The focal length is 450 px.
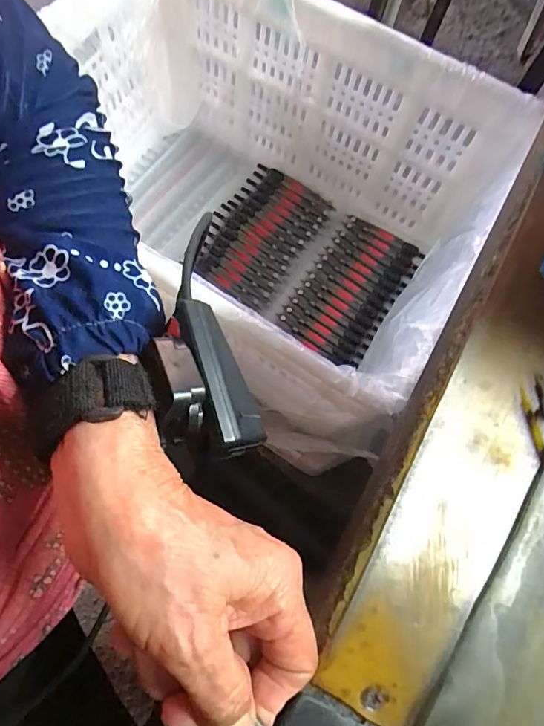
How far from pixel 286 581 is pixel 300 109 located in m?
0.564

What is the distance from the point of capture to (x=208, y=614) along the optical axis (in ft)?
0.475

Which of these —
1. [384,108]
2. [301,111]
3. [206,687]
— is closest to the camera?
[206,687]

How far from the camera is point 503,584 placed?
0.203 m

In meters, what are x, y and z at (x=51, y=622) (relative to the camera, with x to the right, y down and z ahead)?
(-0.150, 0.176, 0.284)

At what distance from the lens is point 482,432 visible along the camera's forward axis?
0.224 metres

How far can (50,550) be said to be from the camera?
25.1 cm

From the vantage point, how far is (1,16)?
186 millimetres

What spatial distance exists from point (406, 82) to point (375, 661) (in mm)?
505

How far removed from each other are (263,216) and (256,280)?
0.094 meters

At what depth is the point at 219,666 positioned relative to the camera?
0.479 ft

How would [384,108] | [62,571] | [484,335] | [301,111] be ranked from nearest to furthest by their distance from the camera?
[484,335], [62,571], [384,108], [301,111]

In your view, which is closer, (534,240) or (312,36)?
(534,240)

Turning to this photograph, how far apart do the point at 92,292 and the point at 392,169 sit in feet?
1.643

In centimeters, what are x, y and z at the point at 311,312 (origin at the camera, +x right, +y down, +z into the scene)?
(4.7, -6.4, 62.1)

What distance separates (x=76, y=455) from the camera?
15.3cm

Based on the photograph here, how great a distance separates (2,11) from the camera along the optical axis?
187 mm

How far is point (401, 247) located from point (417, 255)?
25 millimetres

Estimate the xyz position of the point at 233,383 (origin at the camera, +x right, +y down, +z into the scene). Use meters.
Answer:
(-0.018, 0.010, 0.196)

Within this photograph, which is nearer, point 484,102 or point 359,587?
point 359,587

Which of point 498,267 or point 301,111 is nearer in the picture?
point 498,267

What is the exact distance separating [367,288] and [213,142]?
0.309 m

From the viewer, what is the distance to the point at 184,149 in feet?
2.226
